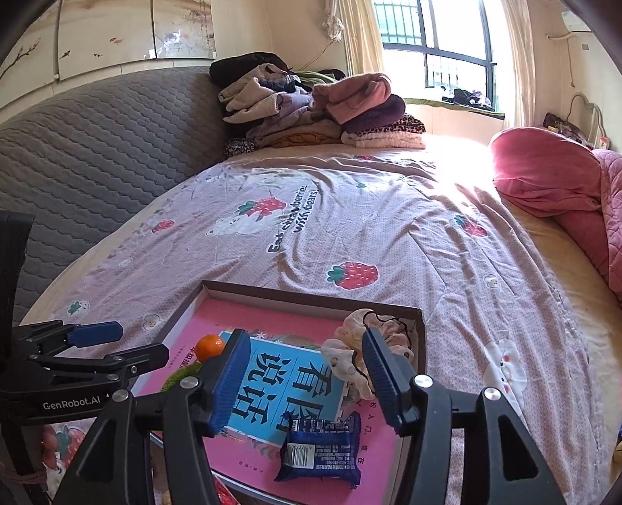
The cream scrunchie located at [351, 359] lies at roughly 0.19 m from the camera.
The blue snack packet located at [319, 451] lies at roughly 0.15 m from the camera.
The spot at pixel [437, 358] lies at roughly 0.23 m from the camera.
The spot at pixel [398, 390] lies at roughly 0.07 m from the camera.
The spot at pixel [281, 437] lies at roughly 0.18 m from the camera.
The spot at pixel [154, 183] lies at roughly 0.80 m from the camera.
